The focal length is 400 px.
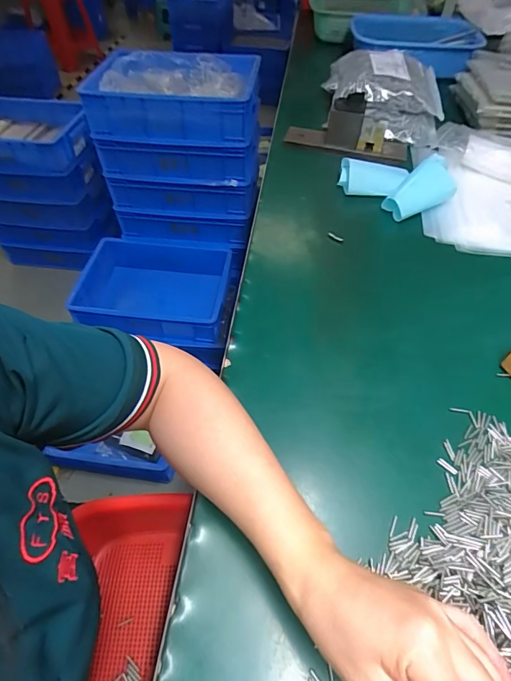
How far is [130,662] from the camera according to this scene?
0.365 m

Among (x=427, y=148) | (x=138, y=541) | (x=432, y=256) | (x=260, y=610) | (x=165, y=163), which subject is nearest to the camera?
(x=260, y=610)

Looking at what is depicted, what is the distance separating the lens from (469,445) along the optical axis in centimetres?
36.4

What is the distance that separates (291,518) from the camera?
267 mm

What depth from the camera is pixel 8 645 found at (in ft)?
0.668

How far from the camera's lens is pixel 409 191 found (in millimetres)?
577

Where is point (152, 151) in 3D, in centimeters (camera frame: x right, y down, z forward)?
(-26.2, -48.2, 102.1)

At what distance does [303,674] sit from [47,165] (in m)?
1.425

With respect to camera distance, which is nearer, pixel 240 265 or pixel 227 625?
pixel 227 625

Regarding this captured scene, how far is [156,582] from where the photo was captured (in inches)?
15.98

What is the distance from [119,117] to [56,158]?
1.326 feet

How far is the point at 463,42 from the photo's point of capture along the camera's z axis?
88.8 cm

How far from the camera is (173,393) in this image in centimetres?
33.3

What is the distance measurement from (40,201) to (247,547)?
1400mm

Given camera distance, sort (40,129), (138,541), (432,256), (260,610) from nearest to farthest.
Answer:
(260,610) < (138,541) < (432,256) < (40,129)

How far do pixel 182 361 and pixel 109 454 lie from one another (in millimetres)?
799

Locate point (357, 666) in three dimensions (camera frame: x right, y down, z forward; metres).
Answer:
(0.052, 0.168, 0.206)

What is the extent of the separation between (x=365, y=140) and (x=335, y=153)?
52 mm

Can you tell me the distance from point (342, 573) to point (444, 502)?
0.140 metres

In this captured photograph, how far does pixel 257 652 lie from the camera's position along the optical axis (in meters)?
0.271

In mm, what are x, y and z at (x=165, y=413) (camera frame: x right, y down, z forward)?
(-75, 61, 332)

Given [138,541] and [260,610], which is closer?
[260,610]

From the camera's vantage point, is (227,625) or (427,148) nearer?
(227,625)
